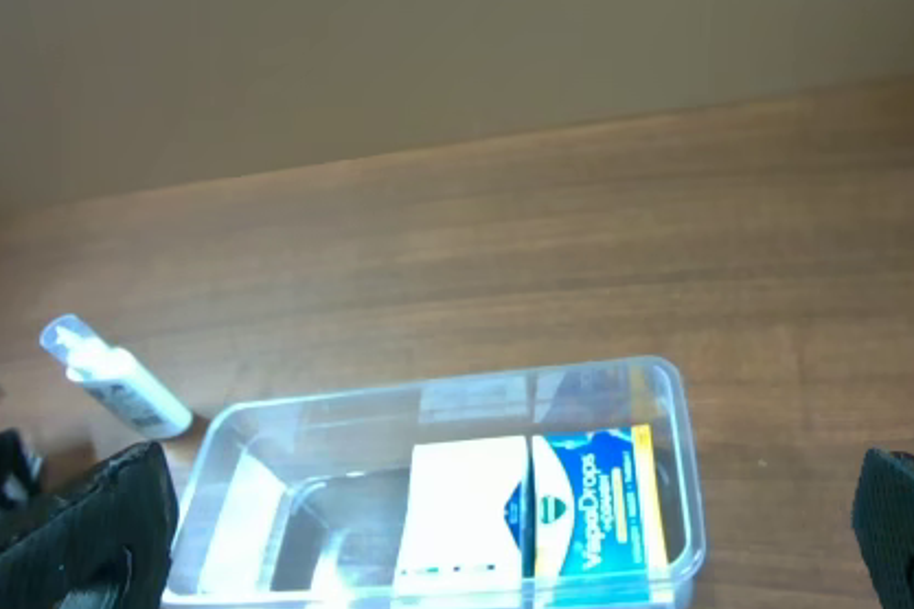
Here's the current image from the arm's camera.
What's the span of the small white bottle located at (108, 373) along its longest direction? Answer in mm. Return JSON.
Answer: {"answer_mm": 136}
